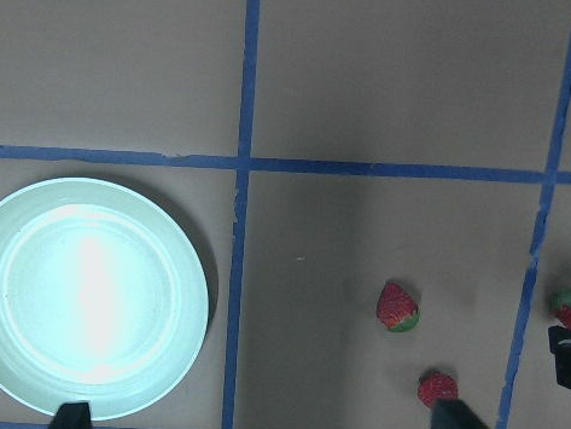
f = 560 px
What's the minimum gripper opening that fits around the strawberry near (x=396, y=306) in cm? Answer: 3.6 cm.
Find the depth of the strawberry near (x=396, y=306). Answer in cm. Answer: 44.1 cm.
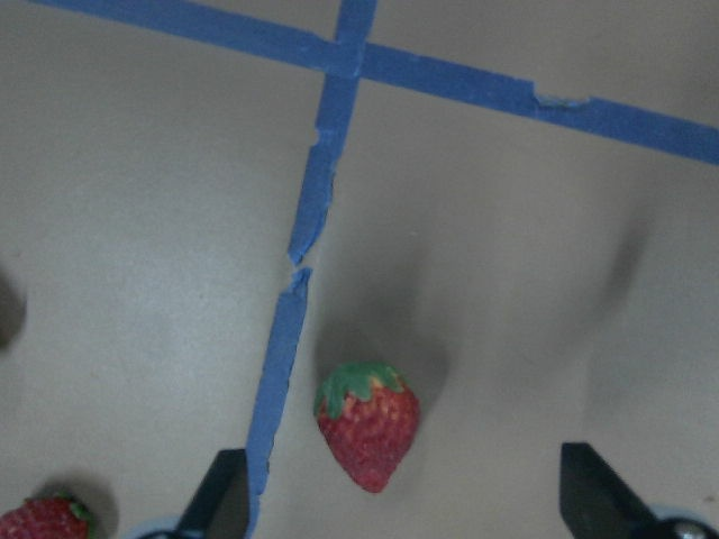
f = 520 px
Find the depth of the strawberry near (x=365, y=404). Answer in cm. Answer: 14.7 cm.
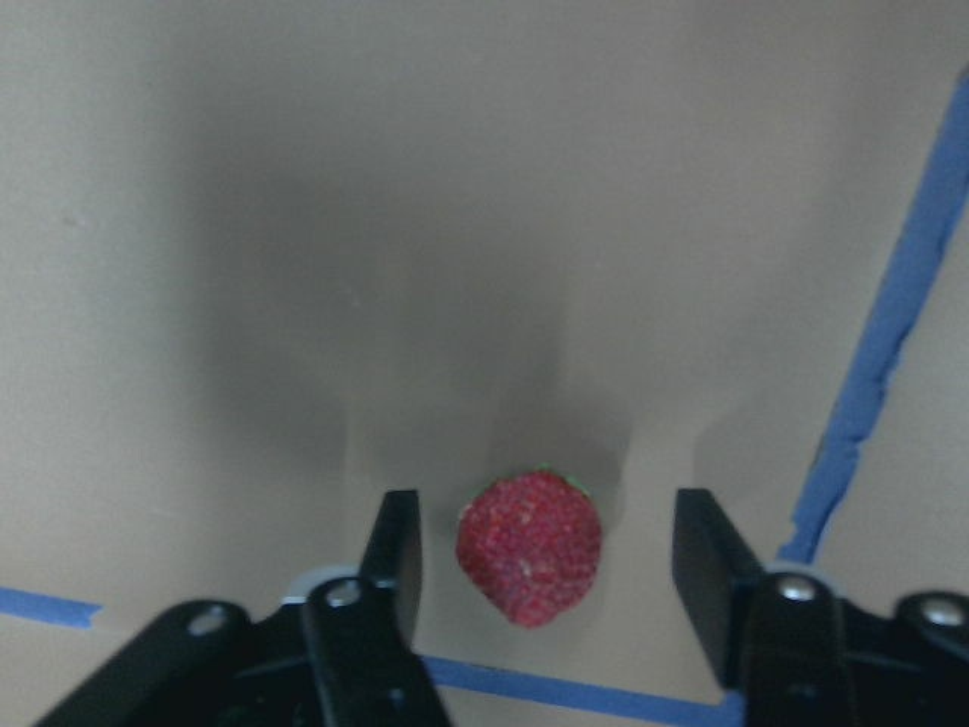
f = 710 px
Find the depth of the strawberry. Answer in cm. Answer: 15.5 cm.
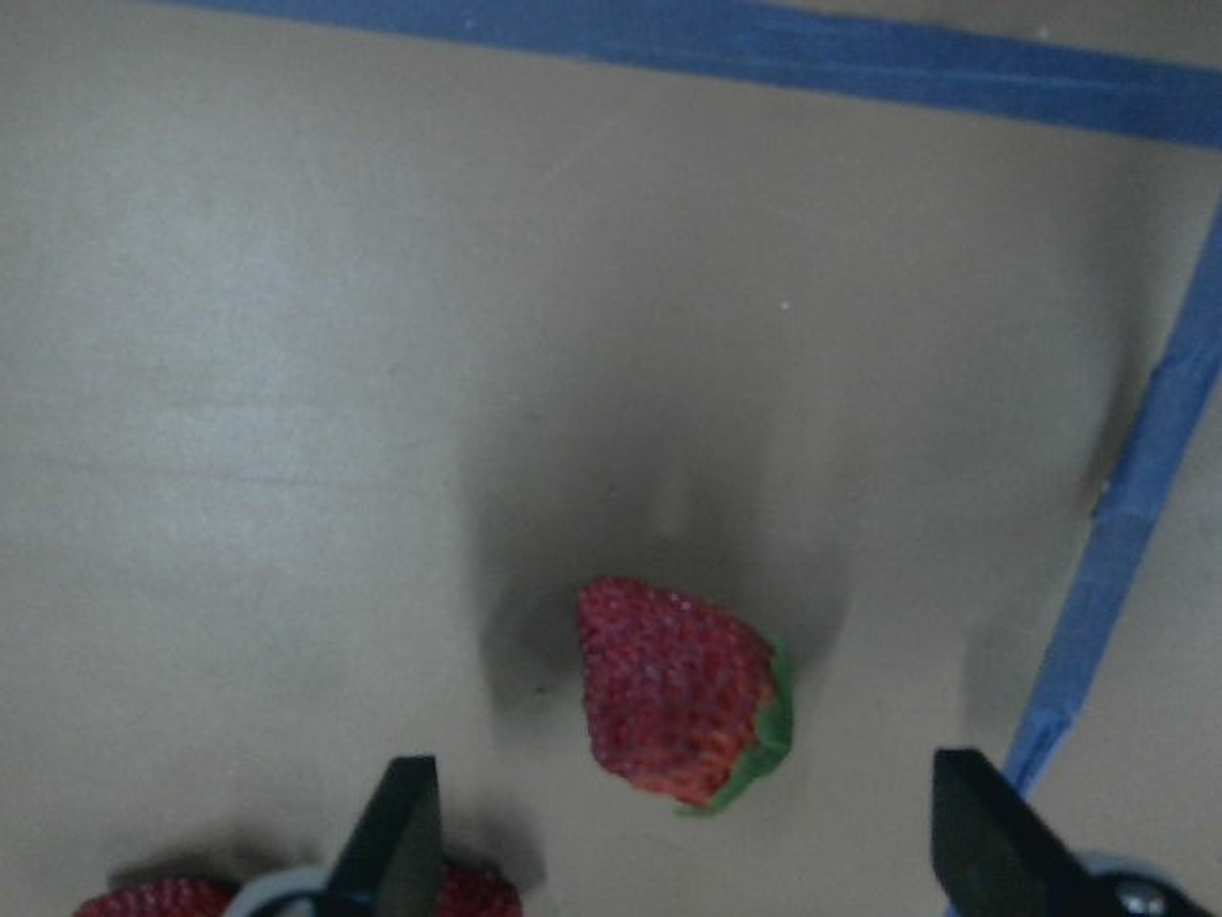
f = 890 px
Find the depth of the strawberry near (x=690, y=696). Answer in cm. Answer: 12.9 cm.
